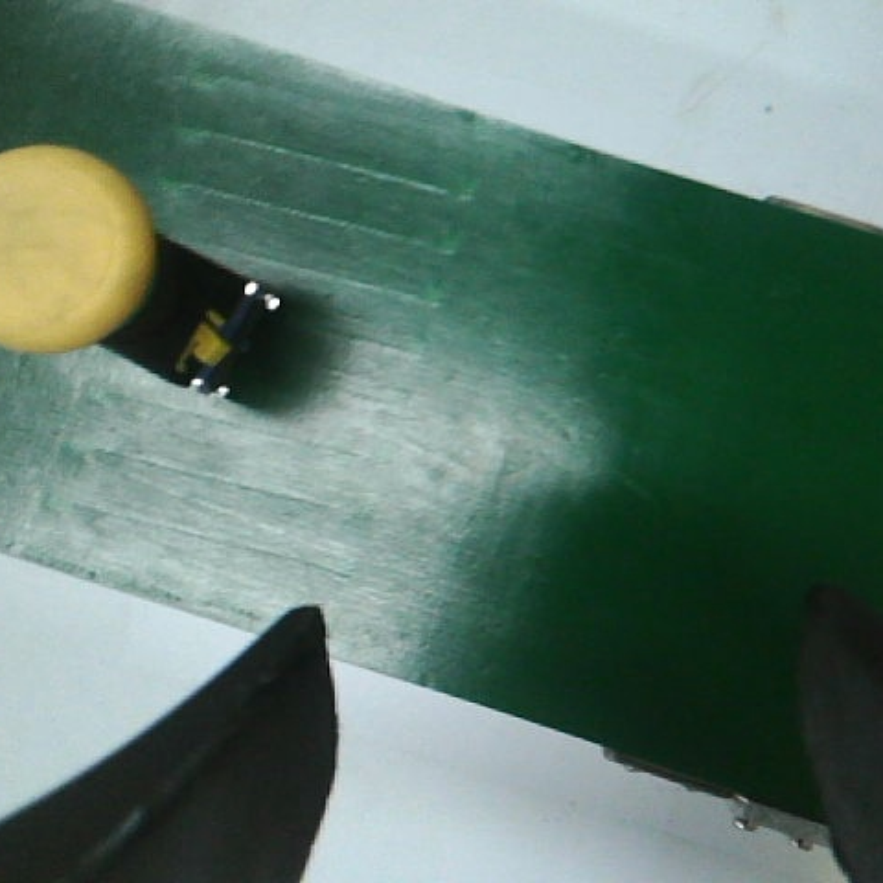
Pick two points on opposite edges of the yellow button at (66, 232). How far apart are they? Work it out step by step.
True size ≈ 3.1 cm
Edge pixels: (66, 148), (66, 350)
Apparent size = 350 − 148 = 202 px
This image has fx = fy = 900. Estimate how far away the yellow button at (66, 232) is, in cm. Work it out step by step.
Depth = focal length × true size / apparent size = 900 × 3.1 / 202 = 13.8 cm
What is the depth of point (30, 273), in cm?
13.7
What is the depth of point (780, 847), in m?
0.29
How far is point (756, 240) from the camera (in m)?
0.24
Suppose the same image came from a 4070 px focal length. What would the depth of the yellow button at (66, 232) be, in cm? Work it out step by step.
Depth = focal length × true size / apparent size = 4070 × 3.1 / 202 = 62.5 cm
